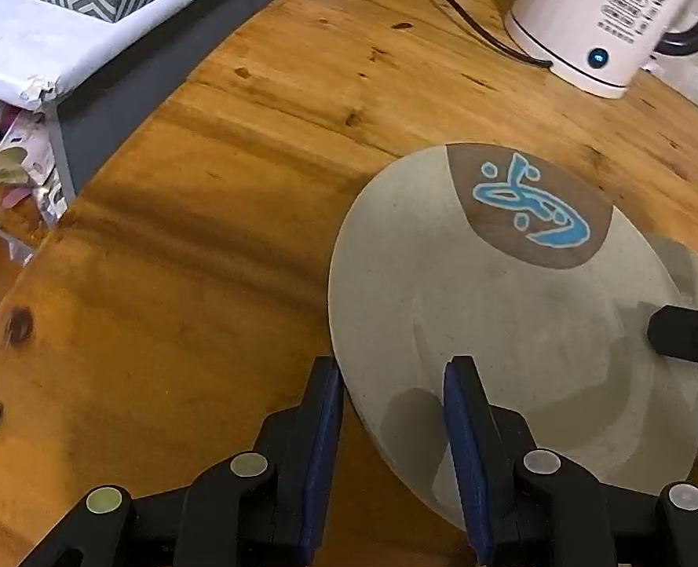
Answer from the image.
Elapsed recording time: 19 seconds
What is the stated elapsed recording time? 19 seconds
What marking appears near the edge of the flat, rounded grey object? It bears a brown patch with a light-edged blue design of curving strokes and small rounded shapes.
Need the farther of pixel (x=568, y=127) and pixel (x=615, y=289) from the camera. pixel (x=568, y=127)
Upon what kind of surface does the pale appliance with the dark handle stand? It stands on a wooden surface with visible grain and knots.
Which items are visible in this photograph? The photograph shows a flat grey rounded object, a pale appliance with a dark handle, a wooden tabletop, a white-covered surface at the upper left, and black gripper parts with blue inner faces.
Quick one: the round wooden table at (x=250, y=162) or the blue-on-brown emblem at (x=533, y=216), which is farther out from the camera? the round wooden table
